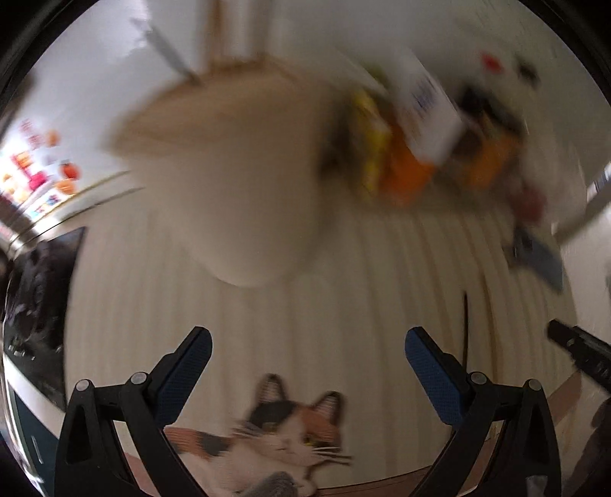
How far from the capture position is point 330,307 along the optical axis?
0.236m

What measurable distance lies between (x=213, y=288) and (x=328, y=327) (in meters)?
0.134

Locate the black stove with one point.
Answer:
(38,291)

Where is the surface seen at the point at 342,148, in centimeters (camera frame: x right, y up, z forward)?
(5.7, 16.6, 31.8)

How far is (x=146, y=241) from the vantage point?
11.06 inches

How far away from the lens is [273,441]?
0.180m

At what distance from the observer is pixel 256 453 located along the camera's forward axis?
0.173 m

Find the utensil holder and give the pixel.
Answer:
(244, 184)

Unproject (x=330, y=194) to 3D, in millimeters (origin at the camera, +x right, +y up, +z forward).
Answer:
(34, 86, 294)

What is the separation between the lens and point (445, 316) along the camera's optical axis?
22.4 cm

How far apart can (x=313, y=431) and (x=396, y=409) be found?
8.7cm

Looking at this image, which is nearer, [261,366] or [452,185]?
[261,366]

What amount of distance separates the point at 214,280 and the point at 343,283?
14.5 cm

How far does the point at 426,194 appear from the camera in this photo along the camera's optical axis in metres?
0.293

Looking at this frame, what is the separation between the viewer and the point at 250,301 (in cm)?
24.2

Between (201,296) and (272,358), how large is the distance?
0.107 m

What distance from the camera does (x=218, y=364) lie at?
21.5 centimetres

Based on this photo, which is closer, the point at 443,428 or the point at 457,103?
the point at 443,428

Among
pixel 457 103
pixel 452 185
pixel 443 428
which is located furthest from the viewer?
pixel 452 185
